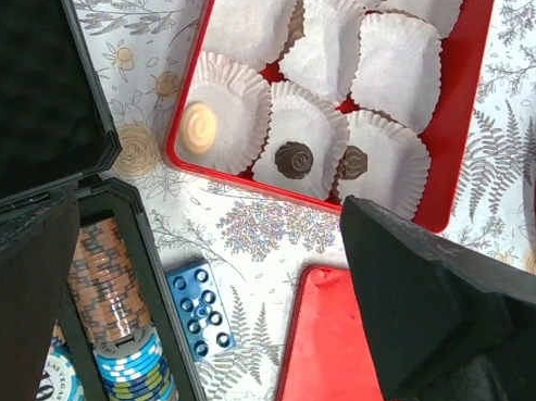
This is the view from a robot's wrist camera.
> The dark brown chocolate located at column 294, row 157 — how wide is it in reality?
2.8 cm.
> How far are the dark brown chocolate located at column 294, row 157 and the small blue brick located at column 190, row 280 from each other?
11.6 cm.
